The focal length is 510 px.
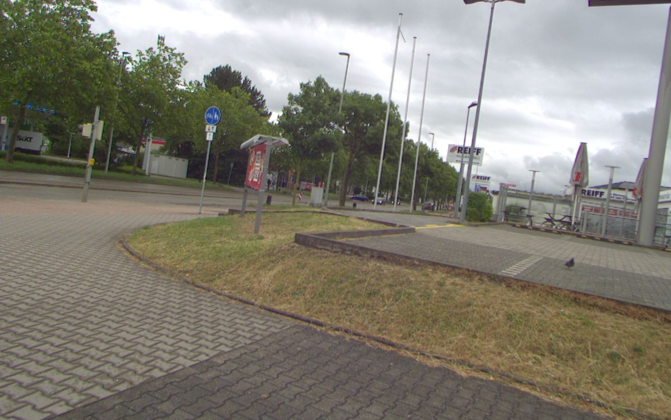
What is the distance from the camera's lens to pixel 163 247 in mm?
8062

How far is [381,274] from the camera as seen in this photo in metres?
5.96

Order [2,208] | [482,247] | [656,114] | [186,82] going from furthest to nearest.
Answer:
[186,82] > [656,114] > [2,208] > [482,247]

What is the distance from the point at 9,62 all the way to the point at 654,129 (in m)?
36.3

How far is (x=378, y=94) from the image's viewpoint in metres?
38.1

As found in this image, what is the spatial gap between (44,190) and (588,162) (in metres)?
24.9

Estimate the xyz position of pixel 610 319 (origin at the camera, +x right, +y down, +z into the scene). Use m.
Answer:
(2.63, 1.01, 5.03)

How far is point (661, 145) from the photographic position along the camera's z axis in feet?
62.6

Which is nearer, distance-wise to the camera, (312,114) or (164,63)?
(312,114)

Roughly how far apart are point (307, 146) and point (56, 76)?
1671 centimetres

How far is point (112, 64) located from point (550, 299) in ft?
118

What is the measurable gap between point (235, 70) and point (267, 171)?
227 ft

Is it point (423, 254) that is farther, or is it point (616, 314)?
point (423, 254)

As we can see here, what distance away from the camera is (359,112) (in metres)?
34.4

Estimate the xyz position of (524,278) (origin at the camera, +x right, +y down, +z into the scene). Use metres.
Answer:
(2.38, 0.82, 6.55)

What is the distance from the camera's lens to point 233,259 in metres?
7.00

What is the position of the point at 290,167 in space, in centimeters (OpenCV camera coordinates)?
(-662, -600, 7355)

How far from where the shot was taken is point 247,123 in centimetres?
5796

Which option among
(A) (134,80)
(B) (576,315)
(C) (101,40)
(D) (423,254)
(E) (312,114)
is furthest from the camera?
(A) (134,80)

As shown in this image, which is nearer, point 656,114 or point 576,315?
point 576,315

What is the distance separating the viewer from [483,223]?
18225mm

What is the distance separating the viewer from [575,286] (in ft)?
21.3

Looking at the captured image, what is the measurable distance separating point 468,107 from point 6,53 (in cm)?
3278
